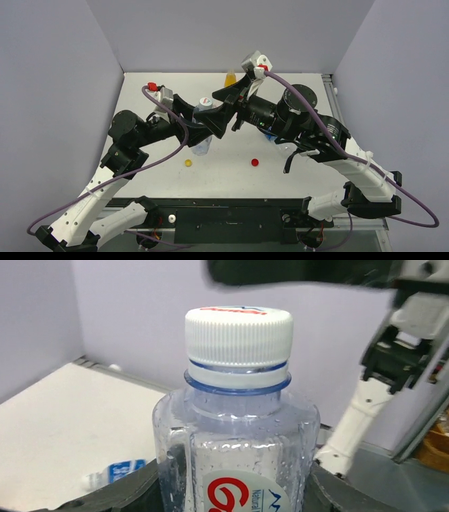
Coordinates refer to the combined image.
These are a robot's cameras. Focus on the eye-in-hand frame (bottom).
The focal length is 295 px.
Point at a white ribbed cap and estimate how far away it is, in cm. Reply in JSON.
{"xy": [238, 335], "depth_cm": 7.3}
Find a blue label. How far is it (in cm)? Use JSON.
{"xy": [114, 471], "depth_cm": 56.8}
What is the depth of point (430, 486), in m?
0.81
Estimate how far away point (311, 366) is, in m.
0.80
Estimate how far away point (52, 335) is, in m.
0.80
